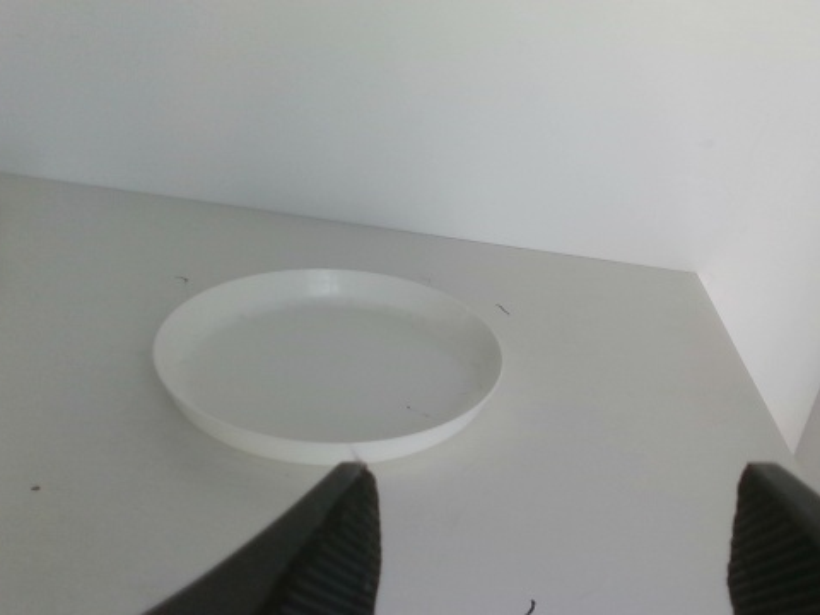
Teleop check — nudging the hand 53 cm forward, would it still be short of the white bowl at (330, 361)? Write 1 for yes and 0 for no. 0
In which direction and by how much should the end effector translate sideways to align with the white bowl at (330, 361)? Just about 0.119 m left.
